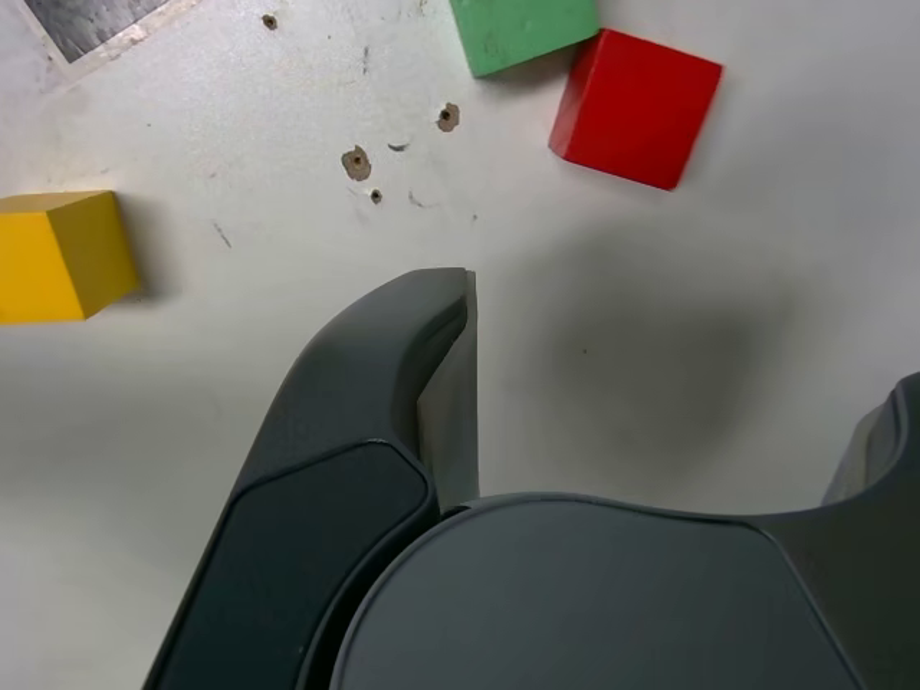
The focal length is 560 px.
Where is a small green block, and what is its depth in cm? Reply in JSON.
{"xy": [503, 32], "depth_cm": 17.2}
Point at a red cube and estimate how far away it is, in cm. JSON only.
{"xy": [637, 99], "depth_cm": 18.7}
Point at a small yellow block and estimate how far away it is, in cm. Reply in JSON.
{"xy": [65, 255], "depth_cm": 19.7}
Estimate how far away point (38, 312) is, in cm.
20.3
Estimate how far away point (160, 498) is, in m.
0.295
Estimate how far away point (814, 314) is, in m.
0.255
